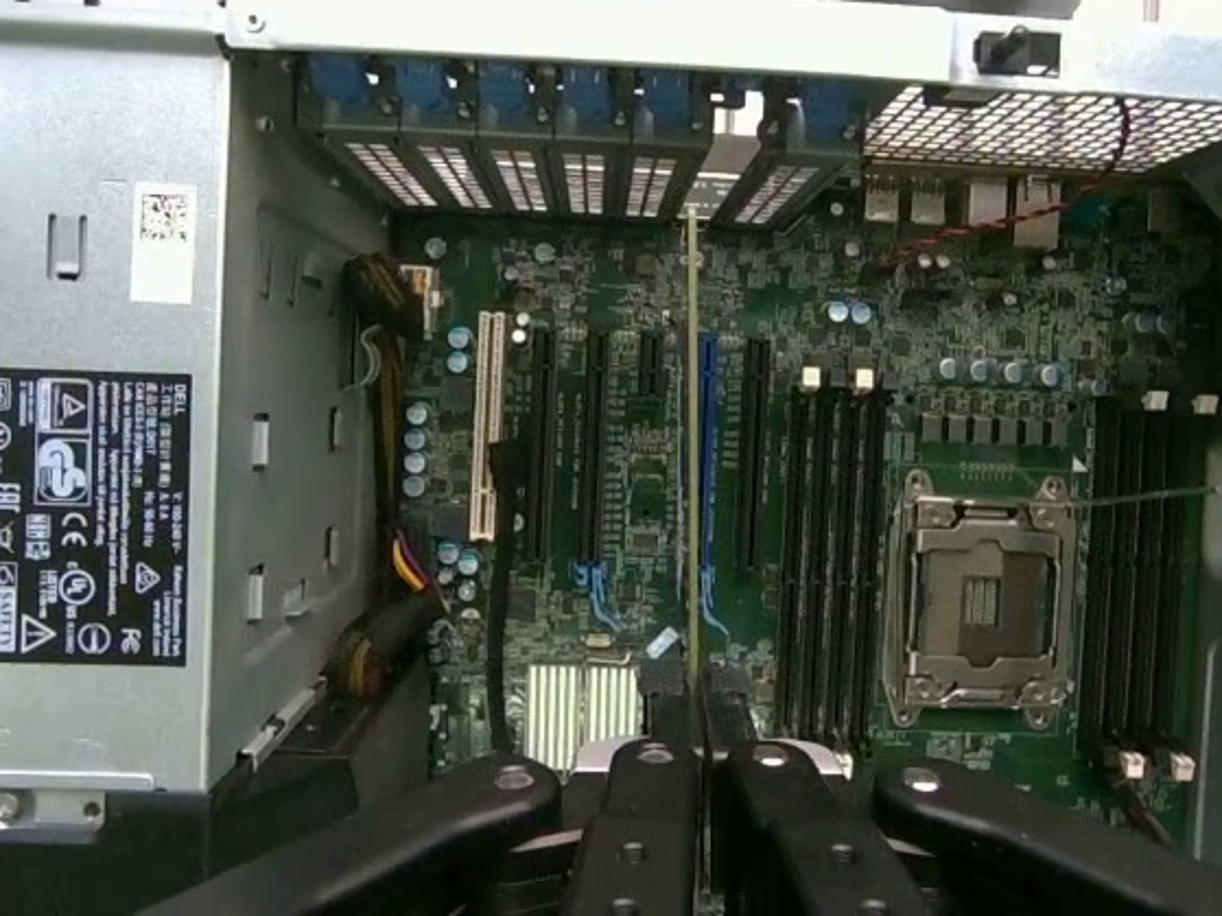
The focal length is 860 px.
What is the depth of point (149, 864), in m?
0.188
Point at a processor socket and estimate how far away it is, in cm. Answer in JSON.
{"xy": [978, 600], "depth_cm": 34.3}
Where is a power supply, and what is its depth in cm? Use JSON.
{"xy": [73, 521], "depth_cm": 18.6}
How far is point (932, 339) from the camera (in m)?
0.343
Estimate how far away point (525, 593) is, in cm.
33.8
